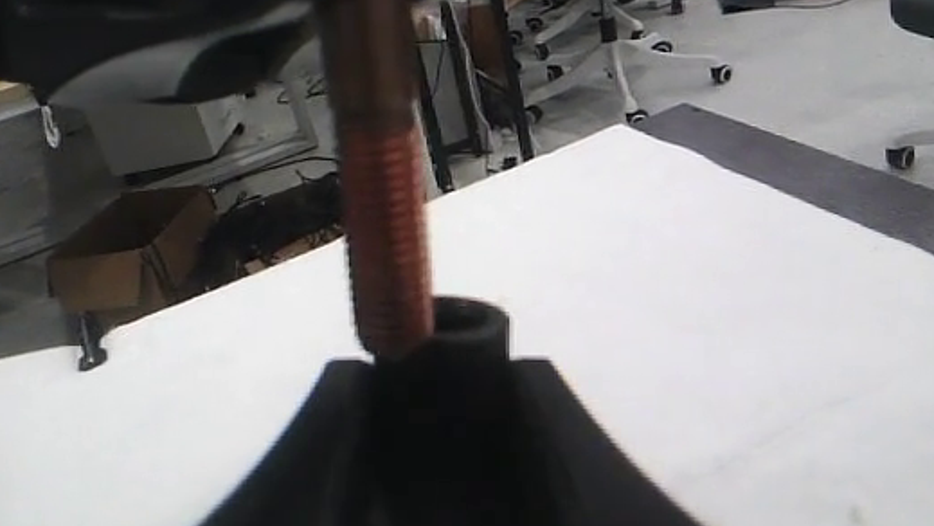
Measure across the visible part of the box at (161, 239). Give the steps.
Physical size ≈ 42.7 cm
Opposite edges: (71, 312), (211, 199)
Apparent size = sqrt((211 - 71)^2 + (312 - 199)^2) = 180 px
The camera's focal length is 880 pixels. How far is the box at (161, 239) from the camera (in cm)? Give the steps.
Depth = focal length * physical size / apparent size = 880 * 42.7 / 180 = 208.8 cm
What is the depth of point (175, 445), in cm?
57.6
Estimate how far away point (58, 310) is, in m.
2.48
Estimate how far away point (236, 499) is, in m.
0.08
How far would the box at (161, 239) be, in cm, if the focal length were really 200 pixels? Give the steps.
Depth = focal length * physical size / apparent size = 200 * 42.7 / 180 = 47.4 cm
